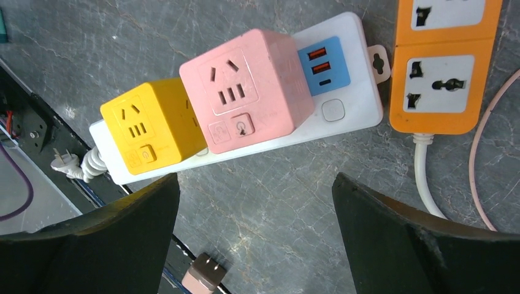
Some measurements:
For alignment with the white power strip at (349, 107), the direction of travel is right.
Along where the gripper points, the separation between its tips and the pink cube is 3.9 centimetres.
Moving straight along its axis, the tool tip reaches the level of the white power strip at (349, 107) after 5.8 centimetres.
The TCP must translate sideways to align with the pink cube, by 0.6 centimetres to the left.
